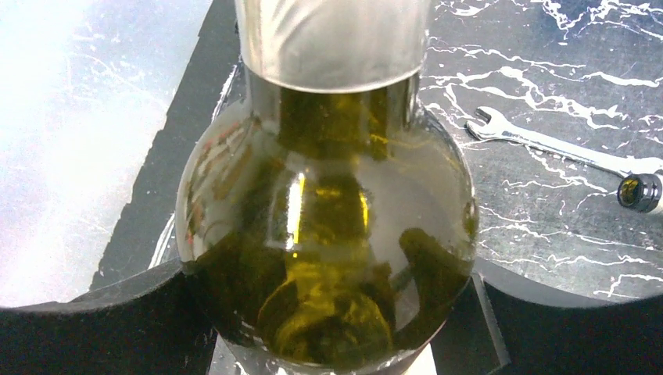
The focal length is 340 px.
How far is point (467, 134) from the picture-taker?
0.316m

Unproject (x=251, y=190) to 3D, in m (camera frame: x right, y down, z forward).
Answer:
(-0.016, 0.000, 0.069)

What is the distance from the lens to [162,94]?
0.364m

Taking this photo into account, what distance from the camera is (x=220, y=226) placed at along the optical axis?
72 mm

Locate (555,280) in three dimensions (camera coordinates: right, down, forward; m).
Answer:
(0.177, 0.072, 0.267)

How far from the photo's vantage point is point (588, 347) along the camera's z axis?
0.052m

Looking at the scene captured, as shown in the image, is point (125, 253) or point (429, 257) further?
point (125, 253)

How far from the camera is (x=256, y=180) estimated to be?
6.9 cm

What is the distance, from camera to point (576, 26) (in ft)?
1.131

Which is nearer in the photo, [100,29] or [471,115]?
[471,115]

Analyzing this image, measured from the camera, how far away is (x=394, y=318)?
0.233 ft

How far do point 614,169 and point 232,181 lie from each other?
0.342 meters

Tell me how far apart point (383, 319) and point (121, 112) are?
1.286ft

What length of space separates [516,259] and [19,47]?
597 mm

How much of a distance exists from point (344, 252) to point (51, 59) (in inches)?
19.73

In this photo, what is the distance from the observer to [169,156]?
13.25 inches

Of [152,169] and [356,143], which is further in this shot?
[152,169]

